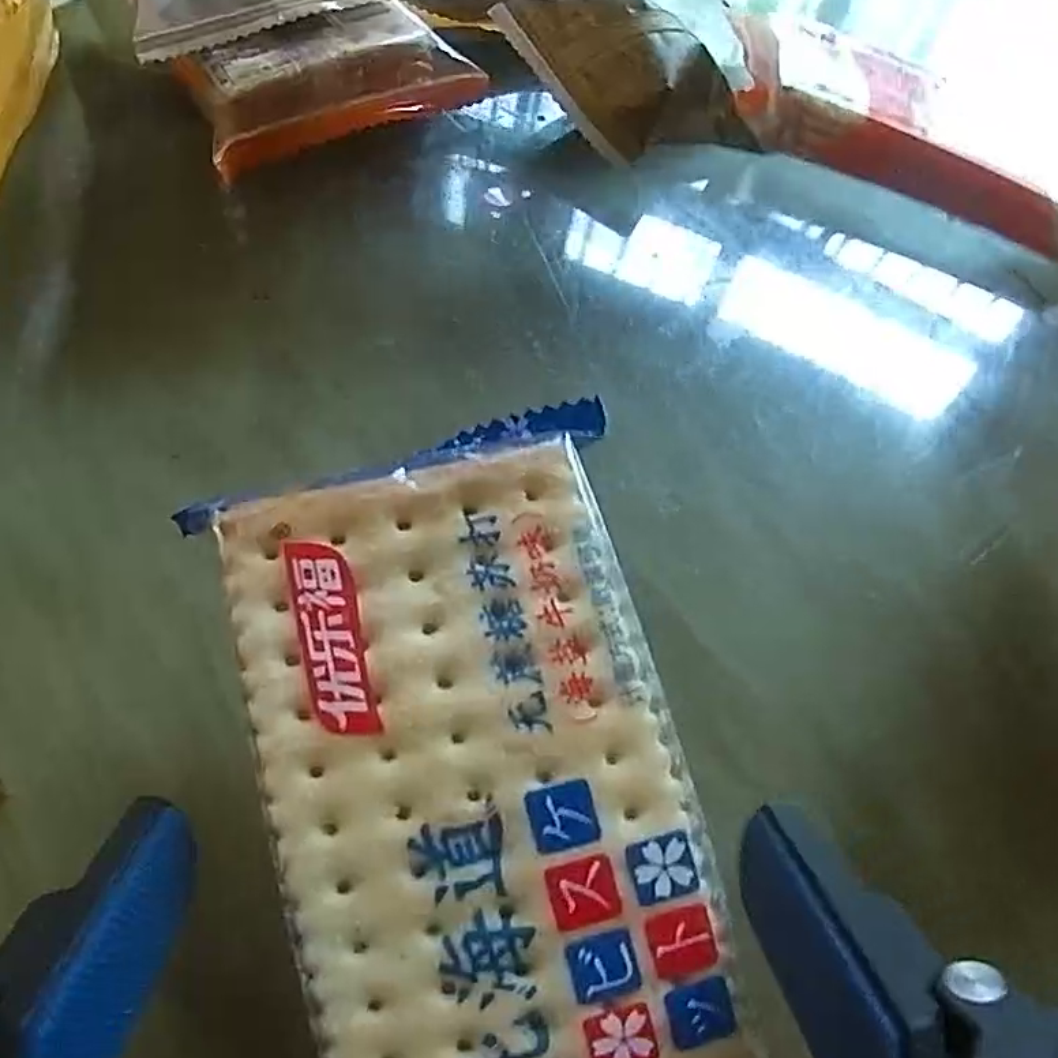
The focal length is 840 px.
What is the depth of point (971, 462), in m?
0.187
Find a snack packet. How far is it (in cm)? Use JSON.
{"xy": [495, 859], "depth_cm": 10.0}
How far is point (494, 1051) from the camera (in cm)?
9.0
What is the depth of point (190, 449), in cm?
17.6
